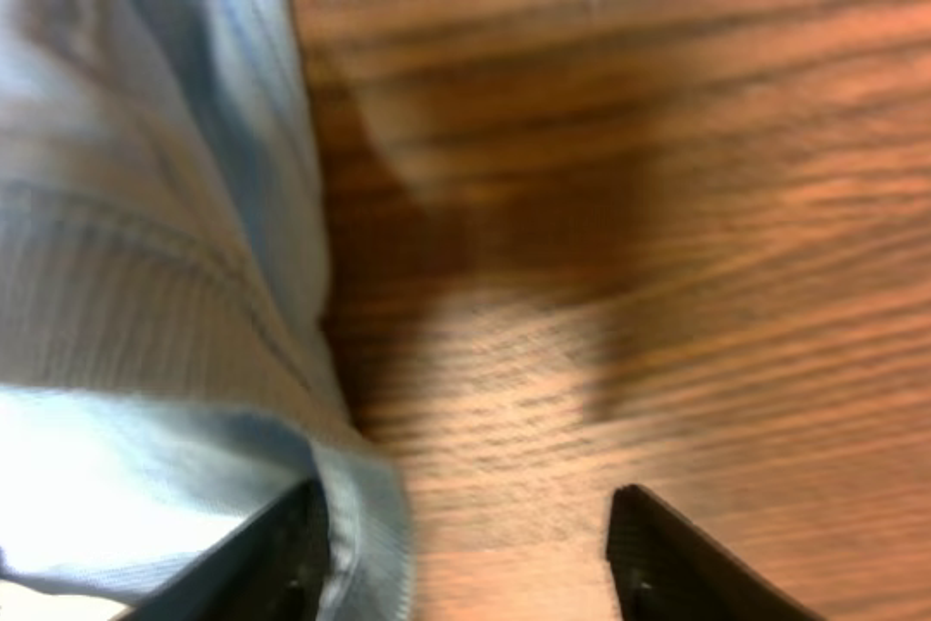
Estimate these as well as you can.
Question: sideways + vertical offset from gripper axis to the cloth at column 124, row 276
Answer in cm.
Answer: Move the gripper 5.2 cm to the left and 4.0 cm up.

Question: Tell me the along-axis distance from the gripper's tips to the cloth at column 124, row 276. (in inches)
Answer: 0.3 in or so.

